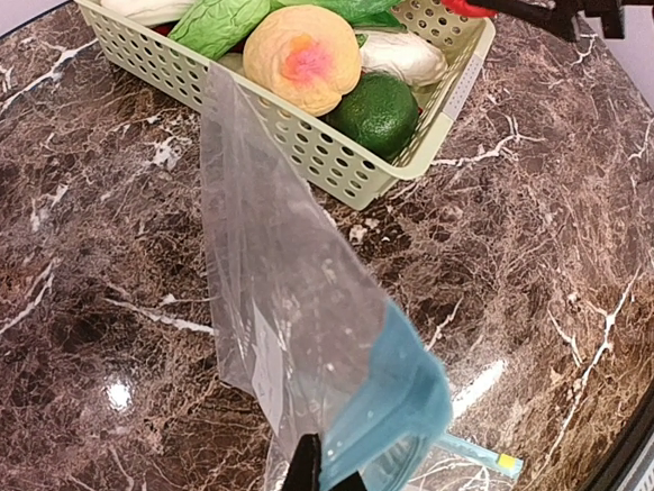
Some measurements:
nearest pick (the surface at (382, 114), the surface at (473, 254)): The surface at (382, 114)
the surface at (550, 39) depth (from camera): 434 millimetres
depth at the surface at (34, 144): 249 millimetres
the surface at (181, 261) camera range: 255 millimetres
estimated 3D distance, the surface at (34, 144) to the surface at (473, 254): 381 millimetres
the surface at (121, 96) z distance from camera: 277 millimetres
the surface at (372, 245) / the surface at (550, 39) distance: 435 millimetres
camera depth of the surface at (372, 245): 288 millimetres
